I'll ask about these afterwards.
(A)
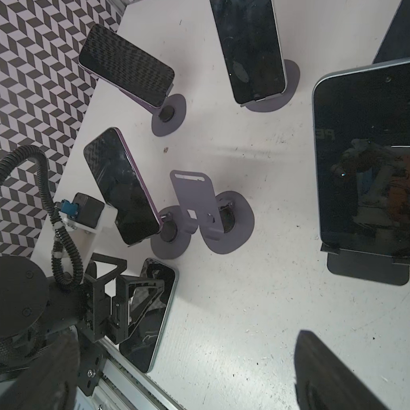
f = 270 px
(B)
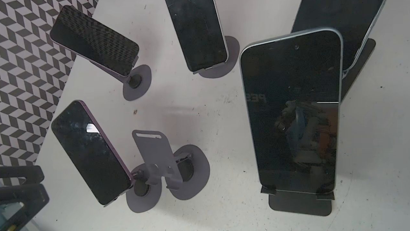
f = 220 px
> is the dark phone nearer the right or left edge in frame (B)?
right
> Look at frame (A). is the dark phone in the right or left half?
left
